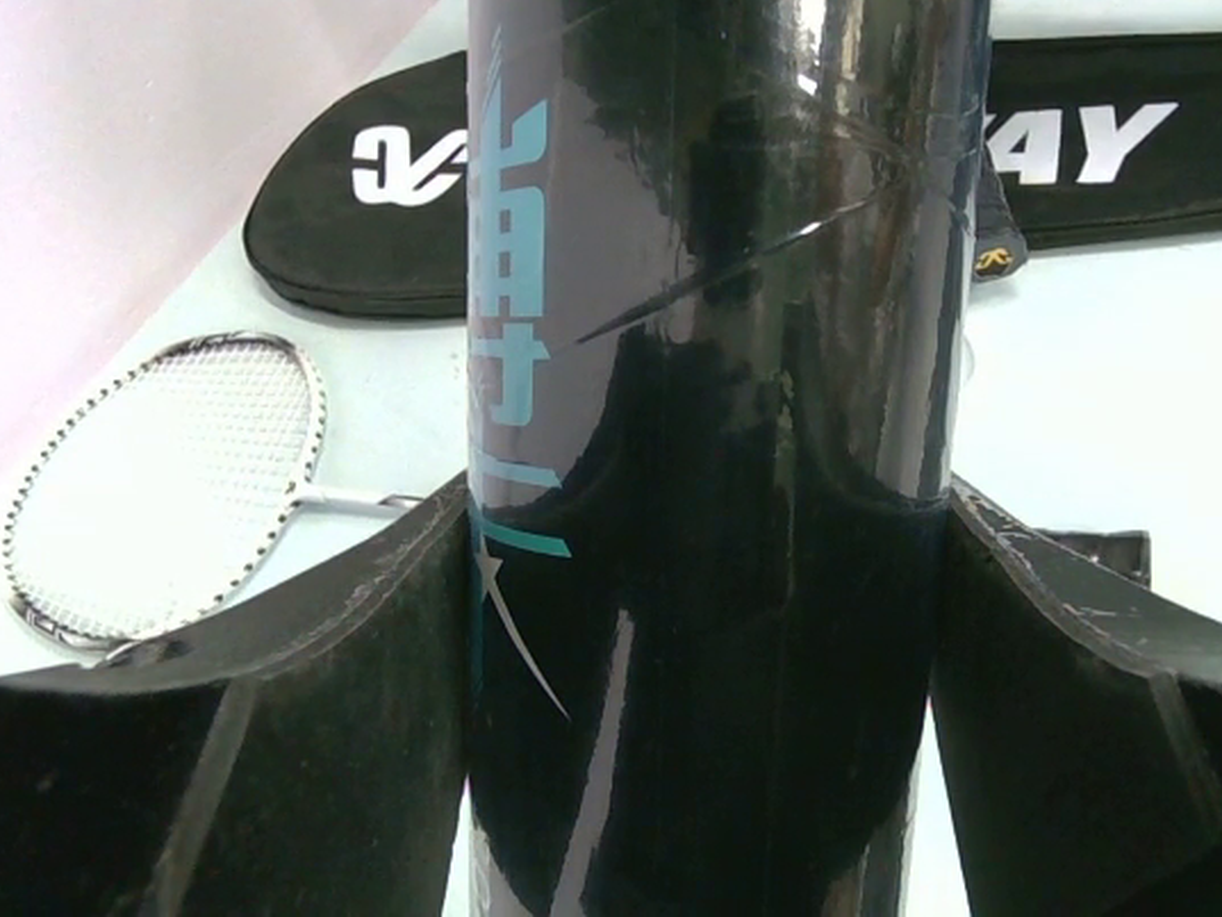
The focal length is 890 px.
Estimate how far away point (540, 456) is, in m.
0.101
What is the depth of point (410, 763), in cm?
10.3
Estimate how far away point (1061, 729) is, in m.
0.088
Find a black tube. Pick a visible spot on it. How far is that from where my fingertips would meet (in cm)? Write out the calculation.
Where the fingertips would meet: pixel (711, 483), depth ≈ 14.9 cm
Black tube: pixel (731, 17), depth ≈ 8.9 cm
Ahead = object depth - fingertip depth = 8.9 - 14.9 = -6.0 cm
Right of the fingertips ≈ 0.3 cm
Down from the fingertips ≈ -5.4 cm
Distance = √(ahead² + right² + down²) = √((-6.0)² + 0.3² + (-5.4)²) = 8.1 cm
